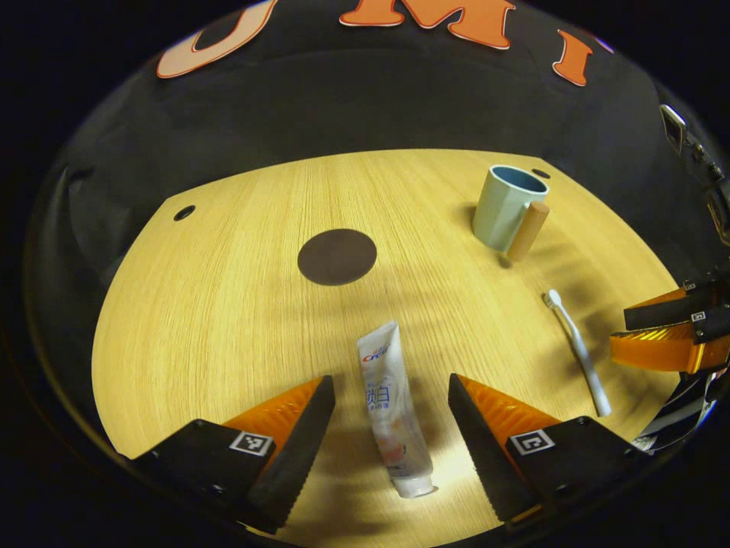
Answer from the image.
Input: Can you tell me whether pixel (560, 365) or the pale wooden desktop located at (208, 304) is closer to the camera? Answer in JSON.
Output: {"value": "pixel (560, 365)"}
